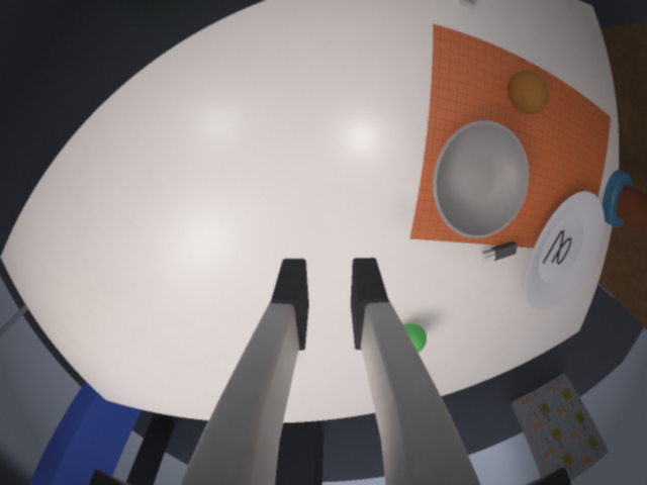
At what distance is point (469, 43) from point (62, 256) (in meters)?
0.634

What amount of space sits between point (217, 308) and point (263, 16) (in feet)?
1.049

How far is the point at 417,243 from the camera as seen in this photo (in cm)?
24.3

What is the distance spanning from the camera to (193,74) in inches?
6.85

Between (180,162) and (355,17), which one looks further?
(180,162)

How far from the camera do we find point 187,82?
0.177m

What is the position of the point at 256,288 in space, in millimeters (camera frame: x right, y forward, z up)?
(-75, 272, -51)

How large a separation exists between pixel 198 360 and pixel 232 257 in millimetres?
220

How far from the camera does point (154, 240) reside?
0.249m

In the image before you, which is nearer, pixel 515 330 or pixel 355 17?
pixel 355 17

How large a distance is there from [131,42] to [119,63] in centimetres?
9.8

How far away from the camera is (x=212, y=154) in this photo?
0.208 m

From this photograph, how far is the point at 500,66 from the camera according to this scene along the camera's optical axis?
6.21 inches

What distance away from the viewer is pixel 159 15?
0.528m

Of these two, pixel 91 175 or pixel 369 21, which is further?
pixel 91 175

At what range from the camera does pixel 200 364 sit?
34.6 cm

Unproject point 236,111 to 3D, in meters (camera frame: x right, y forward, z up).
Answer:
(-0.077, 0.192, 0.115)
